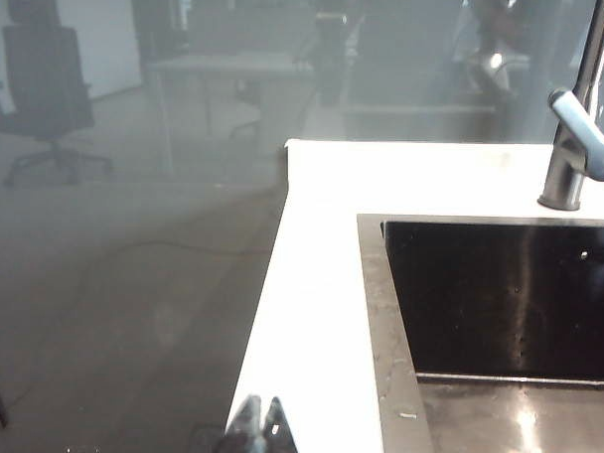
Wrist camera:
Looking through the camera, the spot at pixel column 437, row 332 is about 21.7 in away.
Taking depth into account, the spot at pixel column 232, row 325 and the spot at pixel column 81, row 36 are 18.2 in apart.
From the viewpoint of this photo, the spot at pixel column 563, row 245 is 19.4 in away.
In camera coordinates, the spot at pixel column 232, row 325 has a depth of 29.1 in.
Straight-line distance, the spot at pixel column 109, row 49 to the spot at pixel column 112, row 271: 12.9 in.
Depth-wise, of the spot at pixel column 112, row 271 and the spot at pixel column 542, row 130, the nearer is the spot at pixel column 542, row 130.
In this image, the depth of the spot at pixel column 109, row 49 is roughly 22.7 in.
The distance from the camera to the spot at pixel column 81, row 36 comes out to 22.5 in.
